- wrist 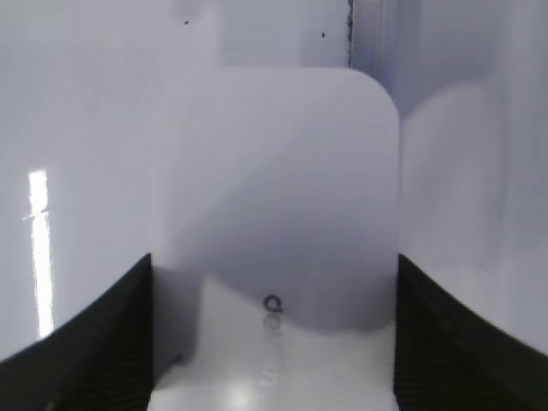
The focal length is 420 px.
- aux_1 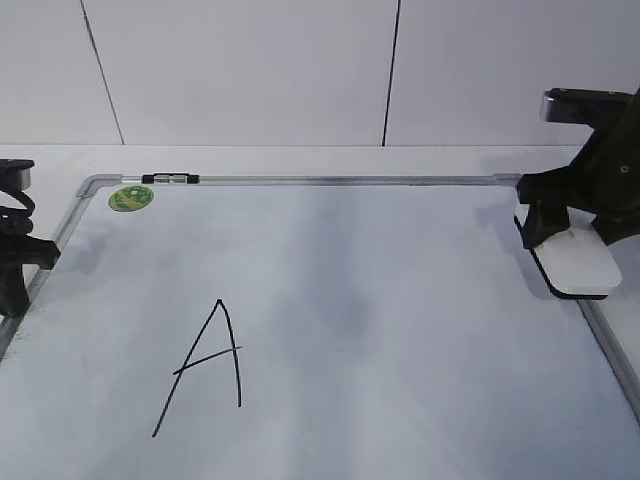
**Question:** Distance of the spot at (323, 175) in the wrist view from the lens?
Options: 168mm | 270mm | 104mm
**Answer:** 104mm

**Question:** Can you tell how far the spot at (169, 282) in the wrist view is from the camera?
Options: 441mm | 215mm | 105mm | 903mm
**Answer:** 105mm

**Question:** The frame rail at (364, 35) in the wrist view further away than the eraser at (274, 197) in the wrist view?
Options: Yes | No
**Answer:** Yes

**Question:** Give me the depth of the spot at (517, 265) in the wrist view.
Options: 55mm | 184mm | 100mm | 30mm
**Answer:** 184mm

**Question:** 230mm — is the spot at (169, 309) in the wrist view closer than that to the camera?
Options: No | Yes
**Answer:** Yes

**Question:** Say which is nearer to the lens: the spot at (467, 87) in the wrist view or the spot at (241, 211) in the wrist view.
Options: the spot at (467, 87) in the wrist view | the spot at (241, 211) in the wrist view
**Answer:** the spot at (241, 211) in the wrist view

